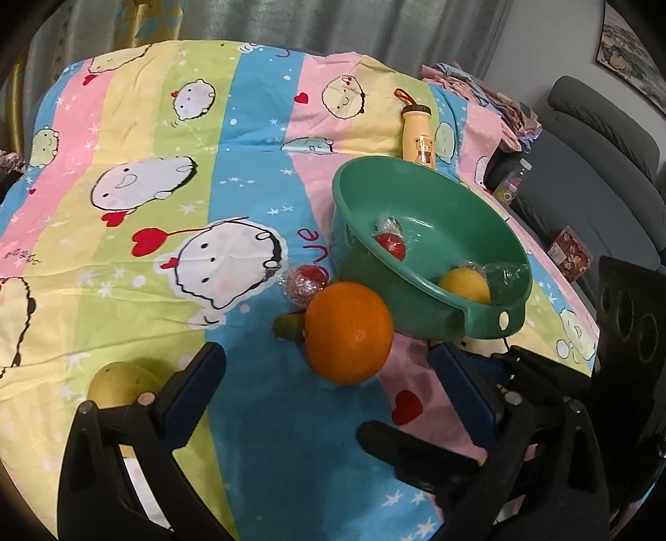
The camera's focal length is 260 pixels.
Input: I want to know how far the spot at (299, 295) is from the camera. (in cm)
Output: Somewhere near 18.5 cm.
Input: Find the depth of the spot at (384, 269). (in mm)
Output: The depth is 154 mm.
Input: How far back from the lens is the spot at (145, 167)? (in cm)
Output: Roughly 28.0 cm.
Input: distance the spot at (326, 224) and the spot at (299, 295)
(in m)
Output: The distance is about 0.118 m.
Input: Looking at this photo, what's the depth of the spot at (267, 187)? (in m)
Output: I'd say 0.306 m.
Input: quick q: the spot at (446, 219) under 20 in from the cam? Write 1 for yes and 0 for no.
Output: 1
